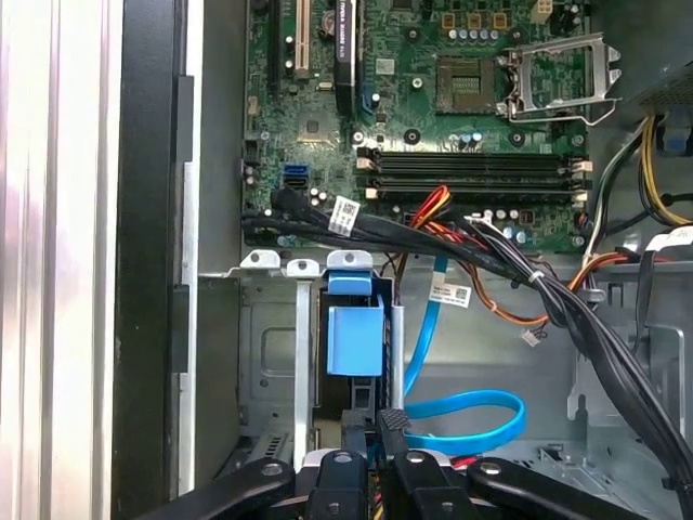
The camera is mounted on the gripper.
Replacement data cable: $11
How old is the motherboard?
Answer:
The photo doesn't show how old the motherboard is.
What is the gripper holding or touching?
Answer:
Unclear; its fingers are by the blue-tabbed bracket
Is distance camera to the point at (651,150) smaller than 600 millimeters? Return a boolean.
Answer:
True
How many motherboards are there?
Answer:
Just one
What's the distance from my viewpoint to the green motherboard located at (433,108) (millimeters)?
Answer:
309
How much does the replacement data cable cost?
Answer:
The replacement data cable costs $11.
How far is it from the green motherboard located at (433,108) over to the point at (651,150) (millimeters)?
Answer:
148
